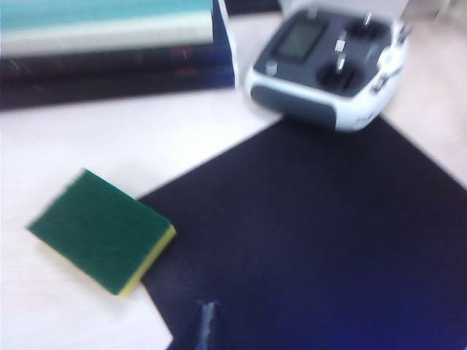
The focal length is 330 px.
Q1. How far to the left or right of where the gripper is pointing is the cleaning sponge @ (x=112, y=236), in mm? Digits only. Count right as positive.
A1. -98

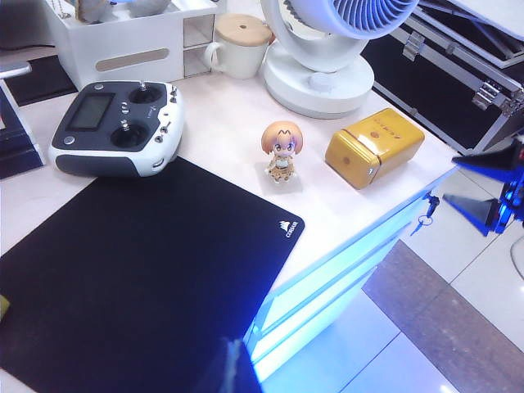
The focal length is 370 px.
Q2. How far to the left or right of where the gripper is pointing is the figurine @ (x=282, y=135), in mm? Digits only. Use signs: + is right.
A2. +23

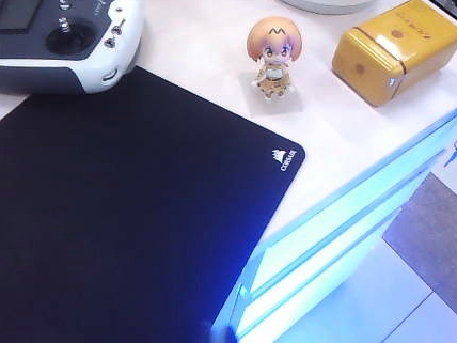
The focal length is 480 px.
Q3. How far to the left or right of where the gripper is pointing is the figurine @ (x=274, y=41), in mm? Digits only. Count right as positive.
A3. +16

